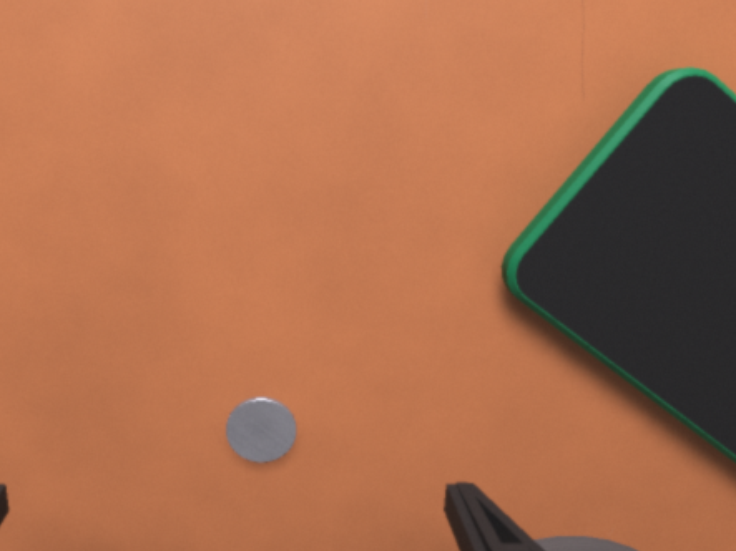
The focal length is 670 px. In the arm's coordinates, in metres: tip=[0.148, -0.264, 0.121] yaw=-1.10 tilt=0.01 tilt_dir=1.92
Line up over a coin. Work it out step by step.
Coin: pixel (261, 429)
Spot straight below the gripper: (240, 406)
Offset right in the picture ≈ 0.006 m
Offset up in the picture ≈ -0.008 m
Picture right, in the arm's axes = (cos(yaw), sin(yaw)) = (cos(-1.10), sin(-1.10)) = (0.454, -0.891)
Picture up, in the arm's axes = (-sin(yaw), cos(yaw)) = (0.891, 0.454)
Move = offset right × picture right + offset up × picture up = 0.006 × (0.454, -0.891) + (-0.008) × (0.891, 0.454) = (-0.004, -0.009) m
Target = tip + move = (0.148, -0.264) + (-0.004, -0.009) = (0.144, -0.273) m
Length of the move = √((-0.004)² + (-0.009)²) = 0.010 m
Already lined up (within 0.02 m)? 0.010 < 0.02, so yes
